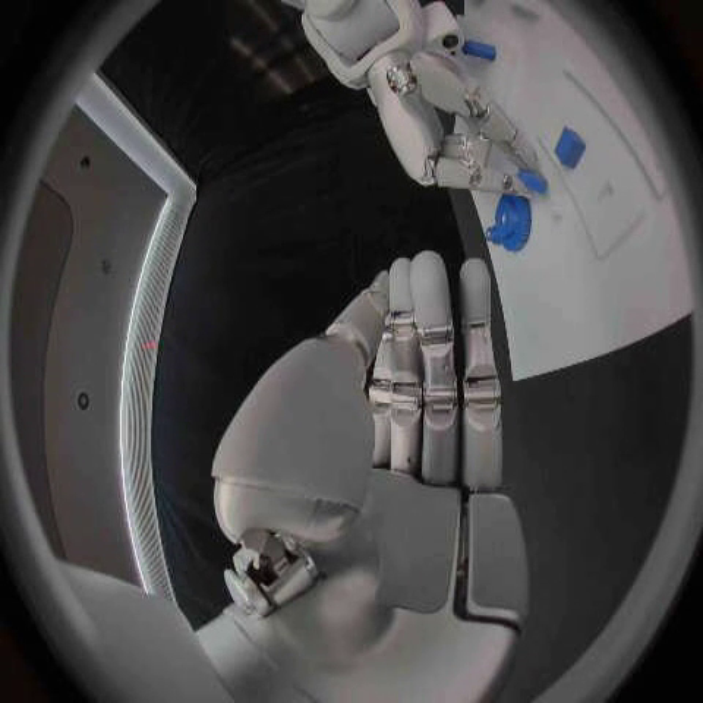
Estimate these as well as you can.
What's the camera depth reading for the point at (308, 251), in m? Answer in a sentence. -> The point at (308, 251) lies at roughly 0.658 m from the camera.
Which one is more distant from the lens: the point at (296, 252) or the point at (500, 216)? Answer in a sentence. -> For the point at (296, 252) versus the point at (500, 216), the deeper object is the point at (296, 252).
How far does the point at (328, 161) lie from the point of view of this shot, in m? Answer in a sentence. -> The distance between the camera and the point at (328, 161) comes out to 0.715 m.
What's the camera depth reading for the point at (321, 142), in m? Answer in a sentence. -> The point at (321, 142) is at a depth of 0.751 m.
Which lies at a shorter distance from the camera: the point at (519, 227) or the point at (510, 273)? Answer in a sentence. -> In this photo, of the point at (519, 227) and the point at (510, 273), the one closer to the camera is the point at (519, 227).
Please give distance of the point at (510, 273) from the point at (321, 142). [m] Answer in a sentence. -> Measured point to point, the point at (510, 273) and the point at (321, 142) are 0.982 m apart.
